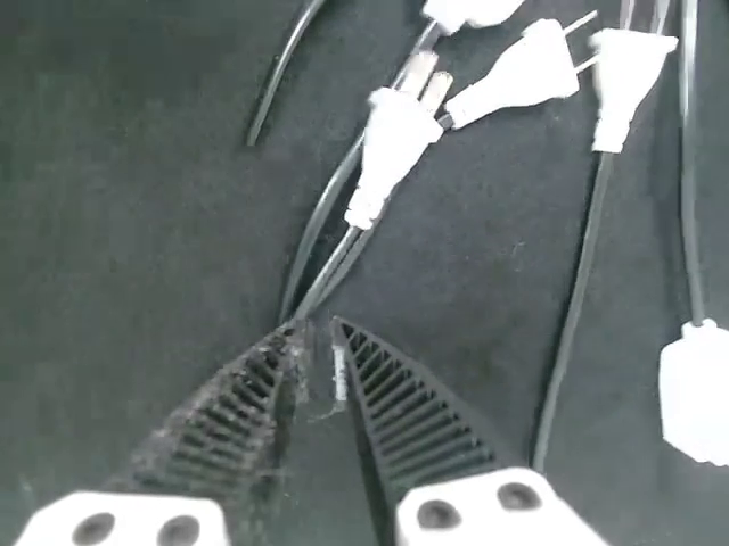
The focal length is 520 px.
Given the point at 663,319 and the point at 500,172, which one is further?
the point at 663,319

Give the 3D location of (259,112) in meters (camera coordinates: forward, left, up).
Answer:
(0.153, 0.029, 0.045)

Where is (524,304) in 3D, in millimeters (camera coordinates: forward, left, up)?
(192, -62, -15)

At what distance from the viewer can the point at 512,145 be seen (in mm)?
177

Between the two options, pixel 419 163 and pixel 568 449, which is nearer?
pixel 419 163

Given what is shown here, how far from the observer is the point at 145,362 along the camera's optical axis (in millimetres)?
161

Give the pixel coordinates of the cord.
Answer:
[328,265]

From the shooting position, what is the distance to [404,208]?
17.2 cm

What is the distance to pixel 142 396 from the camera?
163mm

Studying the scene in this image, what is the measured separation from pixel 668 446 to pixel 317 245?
18.4 centimetres

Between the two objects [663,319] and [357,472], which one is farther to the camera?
[663,319]

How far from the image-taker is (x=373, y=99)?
0.16 meters

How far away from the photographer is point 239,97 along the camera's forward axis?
151 mm

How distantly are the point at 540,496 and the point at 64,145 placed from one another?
0.14 meters

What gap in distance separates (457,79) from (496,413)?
0.405ft

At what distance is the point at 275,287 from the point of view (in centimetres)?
16.6

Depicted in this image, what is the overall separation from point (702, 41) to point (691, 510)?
0.21 m

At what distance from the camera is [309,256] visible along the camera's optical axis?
16.7 cm
